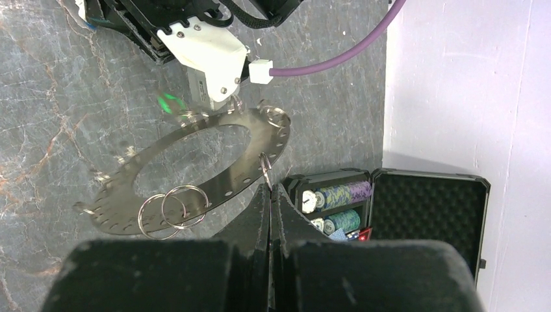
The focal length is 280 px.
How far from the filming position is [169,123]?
0.357 meters

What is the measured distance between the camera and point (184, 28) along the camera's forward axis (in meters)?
0.227

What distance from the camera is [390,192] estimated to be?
571mm

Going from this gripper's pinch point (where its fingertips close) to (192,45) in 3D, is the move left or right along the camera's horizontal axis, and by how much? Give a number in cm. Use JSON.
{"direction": "left", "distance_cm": 6.3}

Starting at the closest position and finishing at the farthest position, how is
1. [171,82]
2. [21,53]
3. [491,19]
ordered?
[21,53], [171,82], [491,19]

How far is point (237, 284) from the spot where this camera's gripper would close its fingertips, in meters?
0.107

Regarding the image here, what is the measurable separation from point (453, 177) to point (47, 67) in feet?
2.073

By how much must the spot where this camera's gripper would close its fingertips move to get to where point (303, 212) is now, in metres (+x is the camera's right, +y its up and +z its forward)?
(0.050, -0.073, 0.307)

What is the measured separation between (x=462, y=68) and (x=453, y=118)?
0.098m

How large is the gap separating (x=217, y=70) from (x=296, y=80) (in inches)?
10.67

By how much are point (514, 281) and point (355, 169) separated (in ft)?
1.170

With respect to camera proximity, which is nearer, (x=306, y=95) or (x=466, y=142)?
(x=306, y=95)

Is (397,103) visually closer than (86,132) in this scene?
No

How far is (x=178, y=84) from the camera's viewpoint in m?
0.357

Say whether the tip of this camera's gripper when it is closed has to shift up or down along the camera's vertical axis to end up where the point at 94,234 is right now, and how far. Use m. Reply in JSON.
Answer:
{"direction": "down", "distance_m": 0.073}

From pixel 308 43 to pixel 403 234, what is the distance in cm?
42.0

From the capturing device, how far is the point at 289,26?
0.453 metres

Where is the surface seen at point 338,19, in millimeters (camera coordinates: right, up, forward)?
(119, 256, 519)

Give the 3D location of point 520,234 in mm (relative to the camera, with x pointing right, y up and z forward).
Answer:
(449, -142, 507)

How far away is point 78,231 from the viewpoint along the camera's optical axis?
31.1 cm

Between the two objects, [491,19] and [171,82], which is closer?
[171,82]

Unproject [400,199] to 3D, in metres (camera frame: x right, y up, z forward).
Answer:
(0.257, -0.086, 0.568)

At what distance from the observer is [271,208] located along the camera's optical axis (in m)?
0.108

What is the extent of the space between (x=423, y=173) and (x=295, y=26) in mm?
365

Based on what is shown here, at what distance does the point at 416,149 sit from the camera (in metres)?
0.635

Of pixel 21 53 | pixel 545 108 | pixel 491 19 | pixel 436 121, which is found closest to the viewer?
pixel 21 53

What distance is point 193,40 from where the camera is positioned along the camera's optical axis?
0.735 ft
